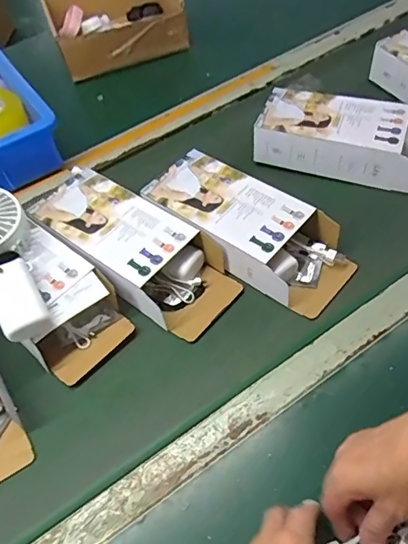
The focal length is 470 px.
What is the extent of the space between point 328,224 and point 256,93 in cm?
33.1

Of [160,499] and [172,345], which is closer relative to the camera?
[160,499]

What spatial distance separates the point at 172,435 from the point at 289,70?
2.029 ft

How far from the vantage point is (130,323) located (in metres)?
0.529

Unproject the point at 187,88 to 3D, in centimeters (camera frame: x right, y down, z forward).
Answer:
(-2.3, -33.1, 95.9)

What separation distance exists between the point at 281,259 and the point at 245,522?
28.1 centimetres

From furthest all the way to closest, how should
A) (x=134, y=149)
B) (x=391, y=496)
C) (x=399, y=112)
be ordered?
1. (x=134, y=149)
2. (x=399, y=112)
3. (x=391, y=496)

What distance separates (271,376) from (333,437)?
8.9 cm

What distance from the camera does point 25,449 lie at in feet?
1.507

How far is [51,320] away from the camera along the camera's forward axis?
49.2 centimetres

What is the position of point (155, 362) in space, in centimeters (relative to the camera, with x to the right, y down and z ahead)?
(-5.2, 10.4, 52.1)

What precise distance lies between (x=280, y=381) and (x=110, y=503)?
0.197m

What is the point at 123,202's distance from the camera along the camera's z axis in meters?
0.586

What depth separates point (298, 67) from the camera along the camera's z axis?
0.790 metres

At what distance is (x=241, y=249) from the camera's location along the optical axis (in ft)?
1.700

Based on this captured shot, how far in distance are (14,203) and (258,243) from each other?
263mm

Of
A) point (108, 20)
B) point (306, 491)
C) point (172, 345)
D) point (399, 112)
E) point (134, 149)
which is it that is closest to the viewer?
point (306, 491)

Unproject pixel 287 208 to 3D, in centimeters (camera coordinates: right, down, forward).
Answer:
(9.7, -6.8, 54.2)

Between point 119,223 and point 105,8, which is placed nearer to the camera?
point 119,223

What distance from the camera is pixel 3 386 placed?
50.4 cm

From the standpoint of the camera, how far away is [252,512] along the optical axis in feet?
1.250

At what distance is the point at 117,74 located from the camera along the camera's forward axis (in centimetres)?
90.6

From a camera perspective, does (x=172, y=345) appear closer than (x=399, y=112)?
Yes
